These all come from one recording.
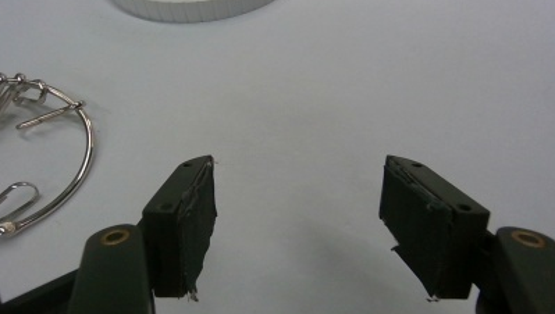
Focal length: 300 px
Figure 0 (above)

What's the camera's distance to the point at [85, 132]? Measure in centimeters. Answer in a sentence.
Looking through the camera, the point at [85, 132] is about 16.5 cm away.

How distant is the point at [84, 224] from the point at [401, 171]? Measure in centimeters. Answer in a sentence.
Between the point at [401, 171] and the point at [84, 224], the distance is 13.7 cm.

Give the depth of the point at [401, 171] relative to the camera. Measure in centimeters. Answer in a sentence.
From the lens, the point at [401, 171] is about 9.0 cm away.

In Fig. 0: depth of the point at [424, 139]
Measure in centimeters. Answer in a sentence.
The distance between the camera and the point at [424, 139] comes out to 16.2 cm.

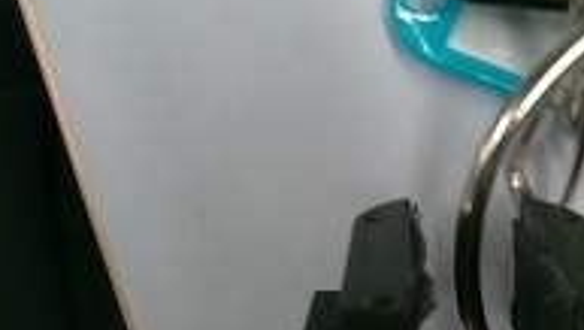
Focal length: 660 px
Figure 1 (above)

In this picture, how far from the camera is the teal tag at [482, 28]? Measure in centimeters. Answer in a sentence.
The teal tag at [482, 28] sits 11.0 cm from the camera.

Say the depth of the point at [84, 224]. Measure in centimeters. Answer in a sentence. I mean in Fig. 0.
The distance from the camera to the point at [84, 224] is 13.7 cm.

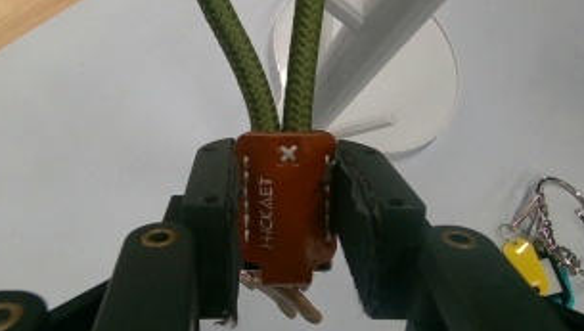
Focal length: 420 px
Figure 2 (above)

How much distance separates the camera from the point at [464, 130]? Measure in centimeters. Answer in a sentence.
In camera coordinates, the point at [464, 130] has a depth of 37.7 cm.

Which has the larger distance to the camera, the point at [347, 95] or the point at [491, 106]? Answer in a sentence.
As for the point at [347, 95] and the point at [491, 106], the farther away is the point at [491, 106].

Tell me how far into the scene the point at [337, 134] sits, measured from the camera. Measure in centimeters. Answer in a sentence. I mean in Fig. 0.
Along the camera's viewing axis, the point at [337, 134] is 16.4 cm out.

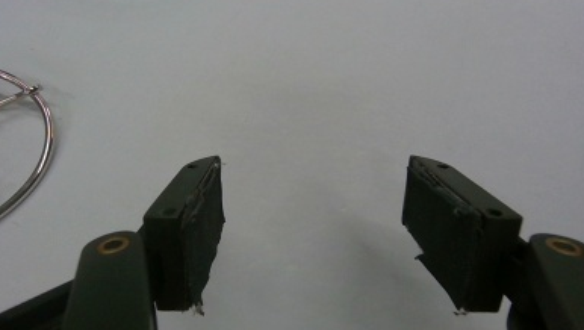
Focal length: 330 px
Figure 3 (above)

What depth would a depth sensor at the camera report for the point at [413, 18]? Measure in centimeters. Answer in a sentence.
The point at [413, 18] has a depth from the camera of 18.9 cm.

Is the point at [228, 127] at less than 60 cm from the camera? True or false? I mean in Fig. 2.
true

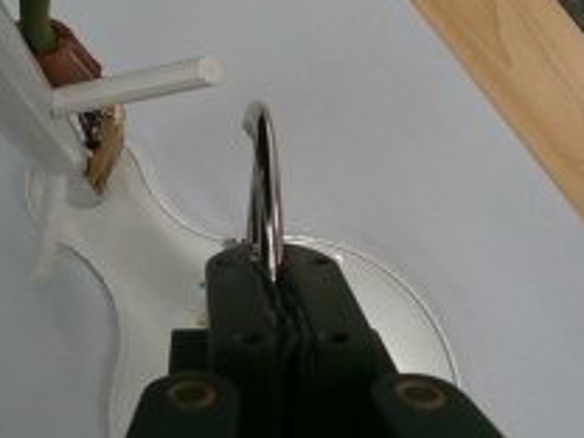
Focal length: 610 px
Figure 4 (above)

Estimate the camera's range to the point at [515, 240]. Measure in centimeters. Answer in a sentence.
The point at [515, 240] appears at a camera distance of 32.8 cm.

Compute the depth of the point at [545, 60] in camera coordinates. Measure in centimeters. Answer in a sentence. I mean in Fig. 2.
The distance between the camera and the point at [545, 60] comes out to 43.5 cm.

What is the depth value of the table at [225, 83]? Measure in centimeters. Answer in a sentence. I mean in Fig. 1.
From the lens, the table at [225, 83] is about 12.4 cm away.

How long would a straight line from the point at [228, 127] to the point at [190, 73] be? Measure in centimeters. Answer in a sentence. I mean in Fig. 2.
The distance separating the point at [228, 127] and the point at [190, 73] is roughly 5.1 cm.

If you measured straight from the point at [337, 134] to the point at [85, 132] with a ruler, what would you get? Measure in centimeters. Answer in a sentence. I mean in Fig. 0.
A straight line from the point at [337, 134] to the point at [85, 132] would be 13.9 cm long.

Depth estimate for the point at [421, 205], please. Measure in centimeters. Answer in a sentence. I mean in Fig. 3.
The camera is separated from the point at [421, 205] by 9.0 cm.

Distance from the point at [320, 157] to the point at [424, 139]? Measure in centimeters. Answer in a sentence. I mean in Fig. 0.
The Euclidean distance from the point at [424, 139] to the point at [320, 157] measures 5.8 cm.

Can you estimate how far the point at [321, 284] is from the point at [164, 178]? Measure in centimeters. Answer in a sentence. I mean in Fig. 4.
In the real scene, the point at [164, 178] and the point at [321, 284] are separated by 21.1 cm, point to point.

